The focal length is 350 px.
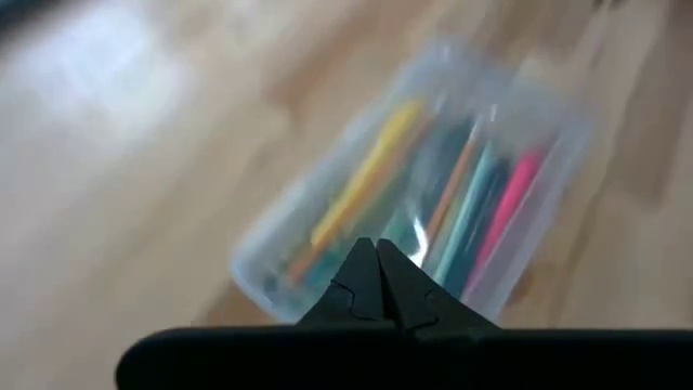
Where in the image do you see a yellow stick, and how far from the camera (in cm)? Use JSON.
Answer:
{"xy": [355, 189], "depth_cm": 24.2}

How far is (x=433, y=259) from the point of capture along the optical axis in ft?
0.741

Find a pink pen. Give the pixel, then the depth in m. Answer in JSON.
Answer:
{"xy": [509, 206], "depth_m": 0.241}

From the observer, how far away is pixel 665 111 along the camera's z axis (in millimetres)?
272

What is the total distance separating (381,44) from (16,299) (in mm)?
313

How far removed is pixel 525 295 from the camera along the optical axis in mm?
219

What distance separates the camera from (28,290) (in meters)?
0.217

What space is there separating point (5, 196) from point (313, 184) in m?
0.214

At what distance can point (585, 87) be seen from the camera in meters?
0.280

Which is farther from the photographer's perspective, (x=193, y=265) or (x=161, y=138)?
(x=161, y=138)

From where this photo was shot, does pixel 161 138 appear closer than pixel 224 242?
No

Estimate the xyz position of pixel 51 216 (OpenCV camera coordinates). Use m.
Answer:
(-0.203, 0.012, 0.236)

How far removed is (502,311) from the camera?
0.215 m

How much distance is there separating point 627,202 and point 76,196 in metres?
0.385

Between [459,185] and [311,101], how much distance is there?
12.9 cm

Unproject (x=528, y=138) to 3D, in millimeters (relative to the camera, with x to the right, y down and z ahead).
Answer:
(135, -45, 261)

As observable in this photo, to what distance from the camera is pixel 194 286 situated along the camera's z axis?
21.8 cm

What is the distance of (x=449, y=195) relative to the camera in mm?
243
